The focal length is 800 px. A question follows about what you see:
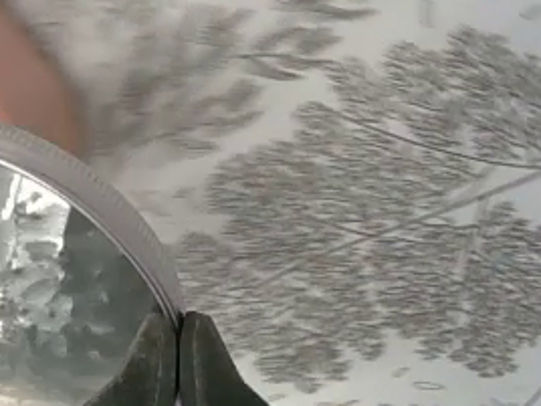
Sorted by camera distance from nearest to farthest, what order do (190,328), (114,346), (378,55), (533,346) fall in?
(190,328), (114,346), (378,55), (533,346)

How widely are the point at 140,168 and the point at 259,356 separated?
0.076 m

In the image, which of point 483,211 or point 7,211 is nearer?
point 7,211

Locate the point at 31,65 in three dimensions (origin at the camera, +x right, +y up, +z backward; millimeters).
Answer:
(-73, 42, -236)

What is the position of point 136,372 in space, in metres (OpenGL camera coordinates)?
(-0.019, -0.023, -0.107)

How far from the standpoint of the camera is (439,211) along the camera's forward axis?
234 mm

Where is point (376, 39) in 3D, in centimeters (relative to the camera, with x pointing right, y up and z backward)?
(2.8, 4.4, -21.9)

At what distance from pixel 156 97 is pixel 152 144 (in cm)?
1.5

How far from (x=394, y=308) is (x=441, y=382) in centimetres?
3.0

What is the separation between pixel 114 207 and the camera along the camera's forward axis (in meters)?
0.133

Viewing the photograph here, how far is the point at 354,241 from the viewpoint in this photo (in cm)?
24.4

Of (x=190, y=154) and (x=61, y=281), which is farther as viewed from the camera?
(x=190, y=154)

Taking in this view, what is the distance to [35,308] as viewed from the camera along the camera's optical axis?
14.9 cm

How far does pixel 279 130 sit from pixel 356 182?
0.089 ft

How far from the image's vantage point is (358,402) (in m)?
0.267

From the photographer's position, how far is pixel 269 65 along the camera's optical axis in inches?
9.04

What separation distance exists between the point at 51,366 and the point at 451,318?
134 mm

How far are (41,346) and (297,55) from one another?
0.114m

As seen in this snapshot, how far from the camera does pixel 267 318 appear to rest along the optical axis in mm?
263

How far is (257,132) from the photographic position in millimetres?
238

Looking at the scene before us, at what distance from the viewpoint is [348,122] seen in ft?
0.756

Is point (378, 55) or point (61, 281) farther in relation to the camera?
point (378, 55)

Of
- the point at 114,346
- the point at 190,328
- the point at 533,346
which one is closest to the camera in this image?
the point at 190,328
